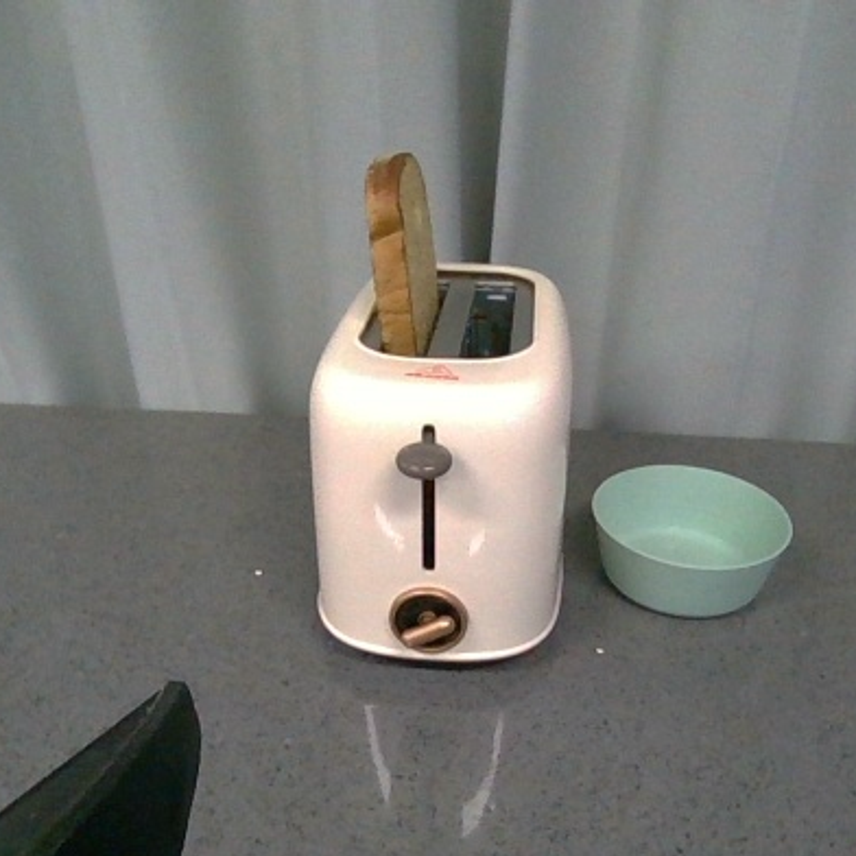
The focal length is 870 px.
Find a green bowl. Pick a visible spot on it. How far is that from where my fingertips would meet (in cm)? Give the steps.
Where the fingertips would meet: pixel (535, 720), depth ≈ 10.2 cm
Green bowl: pixel (691, 540), depth ≈ 58.0 cm
Ahead = object depth - fingertip depth = 58.0 - 10.2 = 47.8 cm
Right of the fingertips ≈ 14.5 cm
Down from the fingertips ≈ -1.9 cm
Total distance = √(ahead² + right² + down²) = √(47.8² + 14.5² + (-1.9)²) = 50.0 cm
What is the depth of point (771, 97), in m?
0.595
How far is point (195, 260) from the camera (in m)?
0.684
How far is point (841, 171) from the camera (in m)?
0.620
